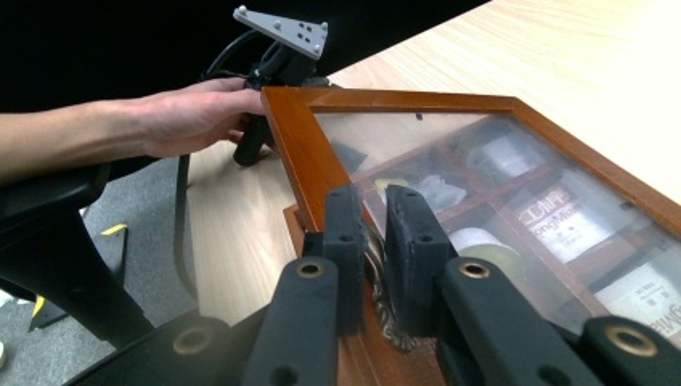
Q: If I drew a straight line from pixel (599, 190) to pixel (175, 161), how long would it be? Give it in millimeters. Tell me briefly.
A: Around 1800 mm.
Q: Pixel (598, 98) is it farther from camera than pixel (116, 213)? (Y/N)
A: N.
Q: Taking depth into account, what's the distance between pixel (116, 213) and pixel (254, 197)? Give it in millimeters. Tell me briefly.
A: Just about 1556 mm.
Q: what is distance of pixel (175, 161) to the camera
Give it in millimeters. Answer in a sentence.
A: The camera is 1726 mm from pixel (175, 161).
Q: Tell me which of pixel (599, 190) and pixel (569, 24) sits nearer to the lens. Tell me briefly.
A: pixel (599, 190)
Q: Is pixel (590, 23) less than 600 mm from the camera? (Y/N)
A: Y.
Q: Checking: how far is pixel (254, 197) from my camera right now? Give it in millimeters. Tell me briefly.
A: Somewhere near 364 mm.
